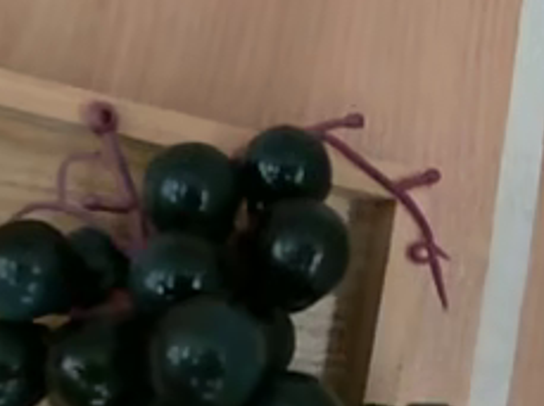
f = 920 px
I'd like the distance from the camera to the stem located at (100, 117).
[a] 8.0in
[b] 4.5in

a

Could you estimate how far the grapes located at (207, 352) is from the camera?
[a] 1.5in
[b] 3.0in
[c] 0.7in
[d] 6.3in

d

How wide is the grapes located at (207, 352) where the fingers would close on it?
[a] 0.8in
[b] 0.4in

a

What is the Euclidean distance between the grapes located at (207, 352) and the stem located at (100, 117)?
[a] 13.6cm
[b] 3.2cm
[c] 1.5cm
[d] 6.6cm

d

